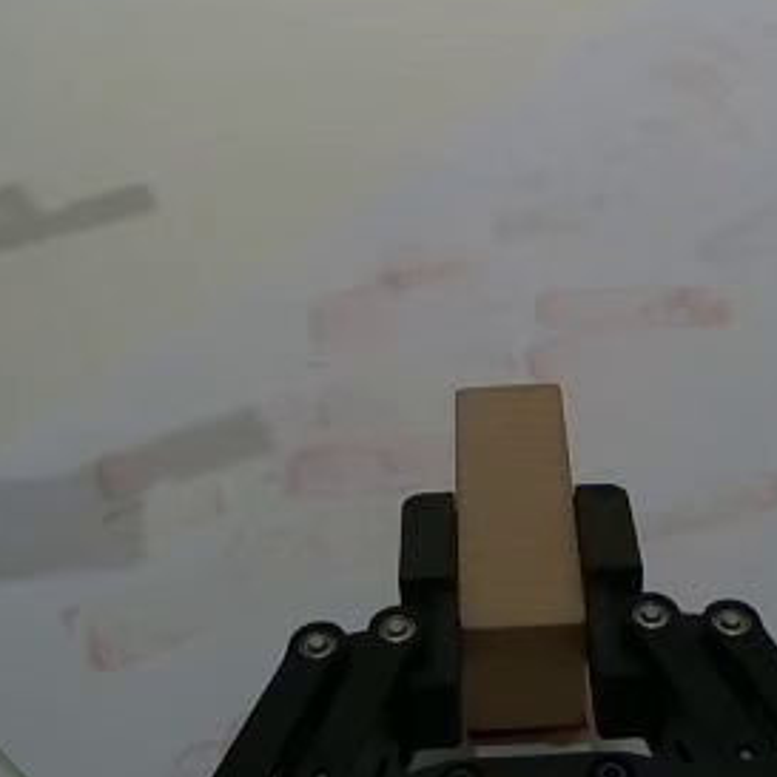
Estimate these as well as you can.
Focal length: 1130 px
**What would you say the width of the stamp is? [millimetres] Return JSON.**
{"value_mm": 18}

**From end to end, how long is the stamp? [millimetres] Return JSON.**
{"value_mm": 53}

